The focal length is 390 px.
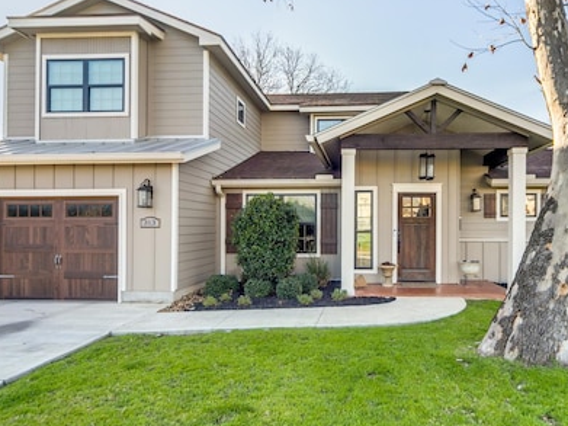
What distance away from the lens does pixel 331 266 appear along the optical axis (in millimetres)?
9265

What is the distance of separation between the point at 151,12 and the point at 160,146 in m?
3.22

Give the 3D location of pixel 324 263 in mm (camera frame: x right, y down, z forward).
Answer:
(983, 1177, 8853)

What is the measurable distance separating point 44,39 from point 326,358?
30.2 feet

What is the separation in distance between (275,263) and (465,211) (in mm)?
4732

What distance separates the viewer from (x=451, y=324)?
17.4ft

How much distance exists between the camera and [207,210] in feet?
30.6

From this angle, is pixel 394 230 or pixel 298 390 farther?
pixel 394 230

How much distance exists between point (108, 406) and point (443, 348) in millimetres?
3447

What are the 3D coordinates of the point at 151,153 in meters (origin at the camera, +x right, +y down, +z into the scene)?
(-2.35, -1.08, 7.66)

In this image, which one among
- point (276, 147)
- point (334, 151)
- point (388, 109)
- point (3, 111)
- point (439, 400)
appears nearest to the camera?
point (439, 400)

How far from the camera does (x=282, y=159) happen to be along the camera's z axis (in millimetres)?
11604

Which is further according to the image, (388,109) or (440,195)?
(440,195)

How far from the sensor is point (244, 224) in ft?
25.9

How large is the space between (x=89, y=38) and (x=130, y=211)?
4056 mm

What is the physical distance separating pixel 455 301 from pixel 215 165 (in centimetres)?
621

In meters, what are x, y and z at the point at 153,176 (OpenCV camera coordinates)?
(-2.43, -0.68, 7.98)

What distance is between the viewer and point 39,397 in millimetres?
3736

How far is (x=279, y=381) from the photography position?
12.2 feet

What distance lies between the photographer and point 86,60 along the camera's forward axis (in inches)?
362

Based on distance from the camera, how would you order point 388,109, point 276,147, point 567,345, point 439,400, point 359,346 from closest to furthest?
1. point 439,400
2. point 567,345
3. point 359,346
4. point 388,109
5. point 276,147

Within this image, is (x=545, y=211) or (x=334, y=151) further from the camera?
(x=334, y=151)

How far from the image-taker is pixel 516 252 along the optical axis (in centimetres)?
665
